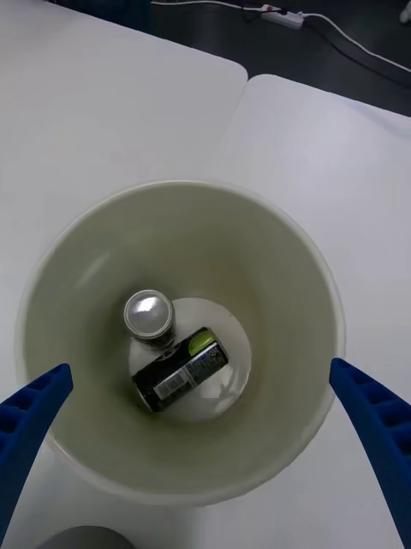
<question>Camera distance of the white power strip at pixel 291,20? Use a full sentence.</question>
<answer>From where the picture was taken, the white power strip at pixel 291,20 is about 1809 mm away.</answer>
